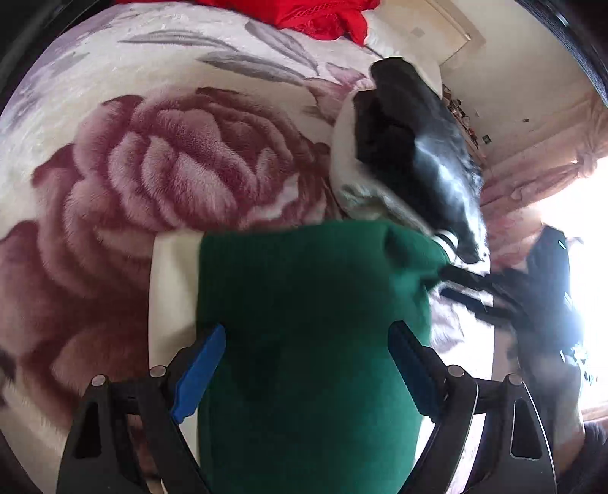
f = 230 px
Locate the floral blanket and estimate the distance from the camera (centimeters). <152, 171>, 17 centimeters
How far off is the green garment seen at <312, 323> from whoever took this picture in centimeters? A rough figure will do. Around 13 centimeters
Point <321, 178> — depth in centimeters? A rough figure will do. Around 28 centimeters
